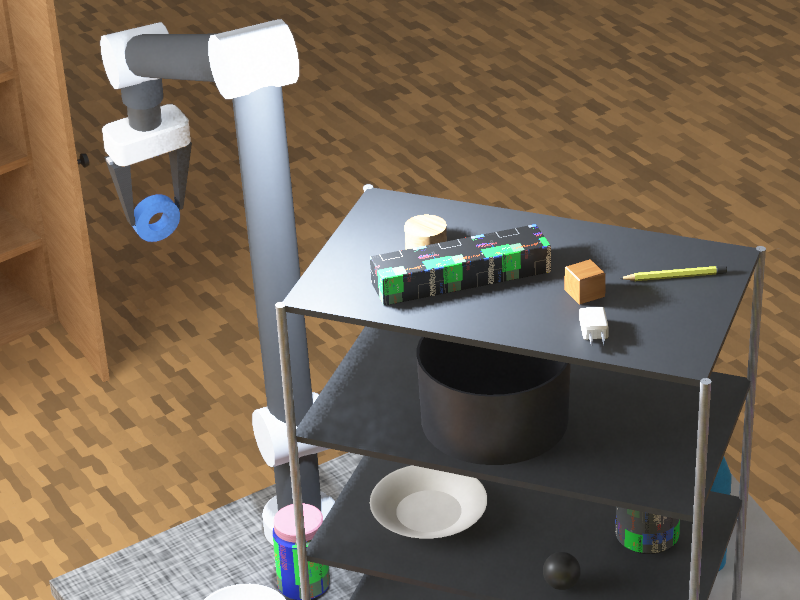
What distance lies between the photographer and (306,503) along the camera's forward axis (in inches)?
103.03

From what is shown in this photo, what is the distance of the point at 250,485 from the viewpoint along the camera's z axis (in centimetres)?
374.3

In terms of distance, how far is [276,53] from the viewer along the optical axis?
7.491 feet

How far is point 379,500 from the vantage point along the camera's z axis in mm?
2404

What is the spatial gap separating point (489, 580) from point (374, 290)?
37.9 cm

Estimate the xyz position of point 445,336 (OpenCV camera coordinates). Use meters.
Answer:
(0.047, 0.038, 2.099)

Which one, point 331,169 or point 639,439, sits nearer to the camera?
point 639,439

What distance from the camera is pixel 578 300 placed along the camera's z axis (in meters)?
2.130

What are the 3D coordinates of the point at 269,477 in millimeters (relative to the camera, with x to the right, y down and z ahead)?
(-244, 332, 3760)

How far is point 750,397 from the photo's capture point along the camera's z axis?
231.7 cm

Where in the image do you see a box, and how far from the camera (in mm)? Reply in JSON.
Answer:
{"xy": [460, 264], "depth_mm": 2146}

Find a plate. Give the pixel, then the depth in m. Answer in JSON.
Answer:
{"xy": [427, 502], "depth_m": 2.416}

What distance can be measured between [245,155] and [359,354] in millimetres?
270

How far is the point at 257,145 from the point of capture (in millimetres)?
2338

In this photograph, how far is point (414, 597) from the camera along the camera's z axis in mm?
2542

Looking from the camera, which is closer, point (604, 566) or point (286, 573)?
point (604, 566)

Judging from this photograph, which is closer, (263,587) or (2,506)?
(263,587)

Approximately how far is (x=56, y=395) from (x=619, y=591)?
1.968m

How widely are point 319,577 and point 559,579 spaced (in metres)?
0.402
